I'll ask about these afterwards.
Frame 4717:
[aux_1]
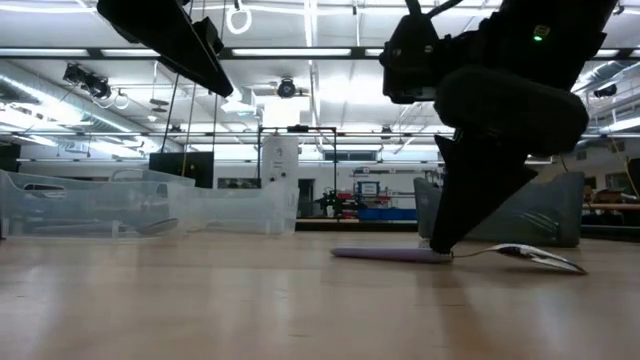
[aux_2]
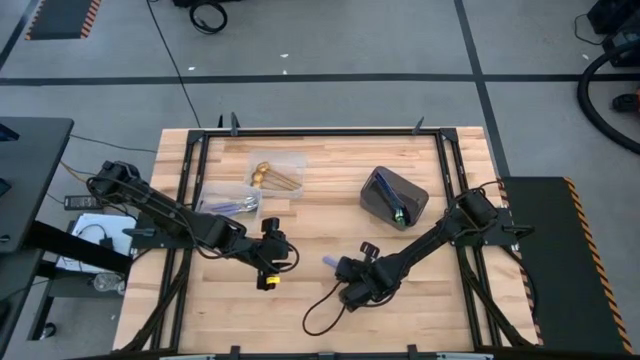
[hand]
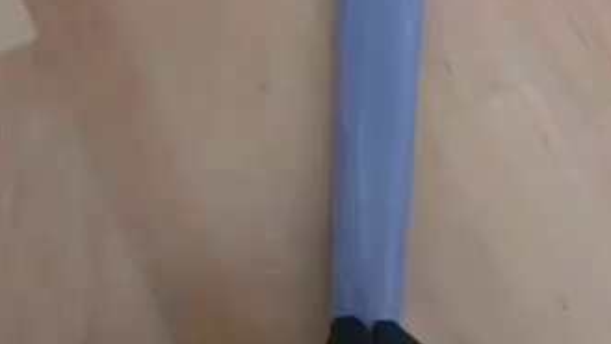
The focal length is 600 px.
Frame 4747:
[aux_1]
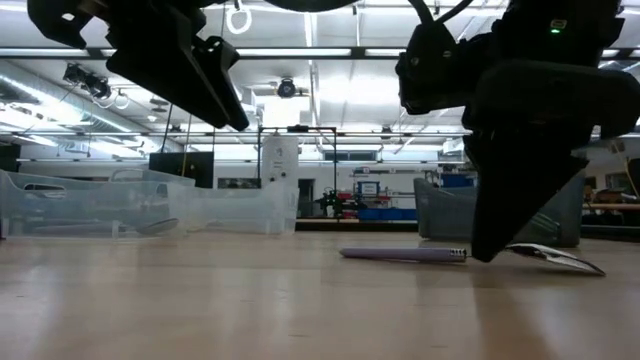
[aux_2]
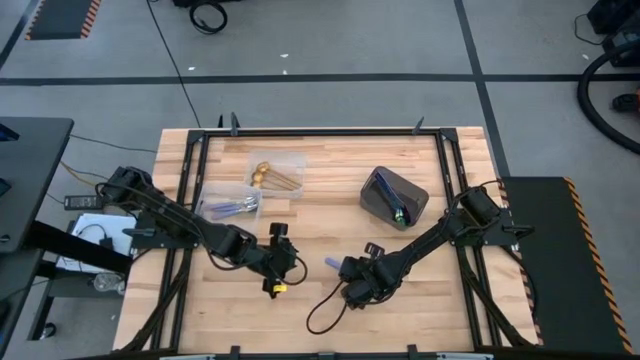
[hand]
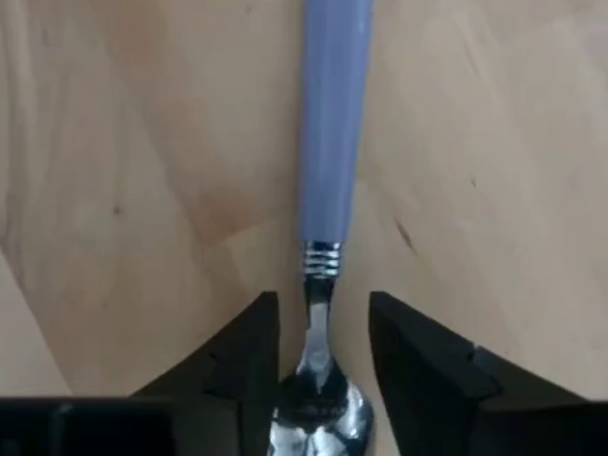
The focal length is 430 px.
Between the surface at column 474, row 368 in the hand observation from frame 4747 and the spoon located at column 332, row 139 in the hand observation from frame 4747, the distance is 6 centimeters.
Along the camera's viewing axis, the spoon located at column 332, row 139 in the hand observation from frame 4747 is 11 centimeters out.
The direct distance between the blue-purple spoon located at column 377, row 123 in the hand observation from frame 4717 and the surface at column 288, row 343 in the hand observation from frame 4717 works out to 4 centimeters.
